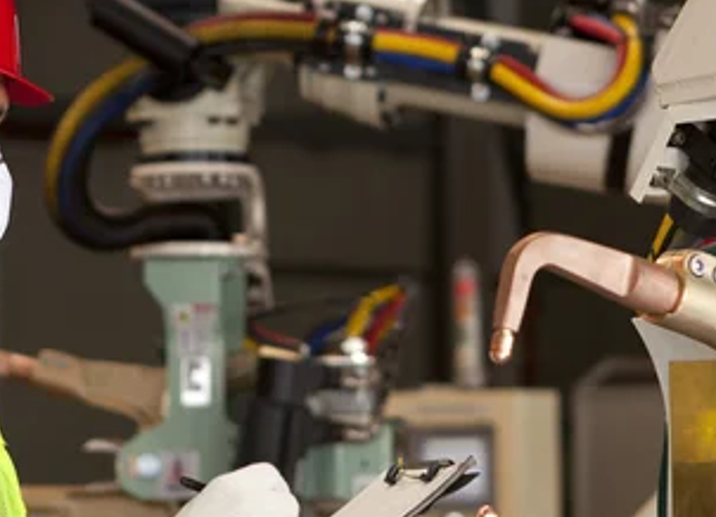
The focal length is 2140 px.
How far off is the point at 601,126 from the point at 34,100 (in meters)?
1.46

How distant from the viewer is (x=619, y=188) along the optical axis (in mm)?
3599

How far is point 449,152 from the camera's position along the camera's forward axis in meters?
12.1

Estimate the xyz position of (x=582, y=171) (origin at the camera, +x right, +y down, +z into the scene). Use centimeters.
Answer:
(38, -15, 365)

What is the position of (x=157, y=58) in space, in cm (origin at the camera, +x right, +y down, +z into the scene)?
(-38, -38, 403)

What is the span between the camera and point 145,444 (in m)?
4.18

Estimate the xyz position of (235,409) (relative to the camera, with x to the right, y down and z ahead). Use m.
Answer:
(-0.24, 0.30, 4.21)

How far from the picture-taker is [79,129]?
418cm

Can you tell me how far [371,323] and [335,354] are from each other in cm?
10

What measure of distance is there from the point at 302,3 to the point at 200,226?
0.52 meters

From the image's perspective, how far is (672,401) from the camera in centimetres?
205

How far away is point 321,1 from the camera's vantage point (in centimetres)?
386

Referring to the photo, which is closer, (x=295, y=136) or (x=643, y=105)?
(x=643, y=105)

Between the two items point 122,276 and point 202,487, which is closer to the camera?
point 202,487

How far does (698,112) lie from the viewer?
6.99 ft

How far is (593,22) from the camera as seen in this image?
364cm

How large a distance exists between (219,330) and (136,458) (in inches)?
11.6

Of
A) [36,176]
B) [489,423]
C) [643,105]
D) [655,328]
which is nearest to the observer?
[655,328]

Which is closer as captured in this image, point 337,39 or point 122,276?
point 337,39

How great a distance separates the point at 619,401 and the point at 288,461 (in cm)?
435

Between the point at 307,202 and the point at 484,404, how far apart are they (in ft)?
21.5

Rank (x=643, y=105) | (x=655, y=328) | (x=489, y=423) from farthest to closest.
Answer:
(x=489, y=423) > (x=643, y=105) > (x=655, y=328)

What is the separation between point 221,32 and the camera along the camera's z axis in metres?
4.03
